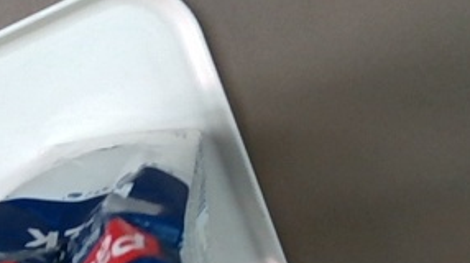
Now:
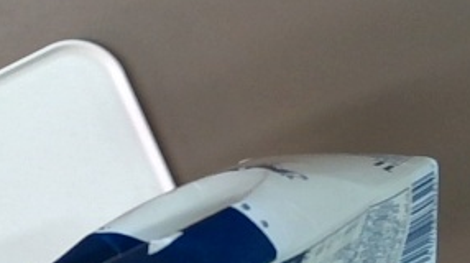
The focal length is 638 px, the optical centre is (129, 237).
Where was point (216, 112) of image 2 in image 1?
[330, 98]
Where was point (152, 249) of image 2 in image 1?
moved
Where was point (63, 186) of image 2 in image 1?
hidden
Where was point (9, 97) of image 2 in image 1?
[34, 64]
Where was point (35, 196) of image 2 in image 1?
hidden
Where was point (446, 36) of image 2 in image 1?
out of view
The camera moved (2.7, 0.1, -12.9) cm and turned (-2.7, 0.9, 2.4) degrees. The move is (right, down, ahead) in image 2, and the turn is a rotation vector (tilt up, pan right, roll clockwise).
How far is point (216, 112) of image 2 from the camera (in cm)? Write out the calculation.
Match in image 1: (330, 98)
Lens distortion: small
Corrected for the turn = (330, 98) rotated by (2.7, -0.9, -2.4) degrees = (315, 59)
Shift in x = 315 - 216 = 99 px
Pixels from centre = 315 - 129 = 186 px
Depth = (focal length * move right - pixels from centre * move ahead) / shift = (638 * 2.7 - 186 * (-12.9)) / 99 = (1722.6 - (-2399.4)) / 99 = 4122 / 99 = 41.6 cm
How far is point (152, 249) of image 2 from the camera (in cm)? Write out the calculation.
Match in image 1: it moved, so can't triangulate
Estimated depth: about 13.7 cm
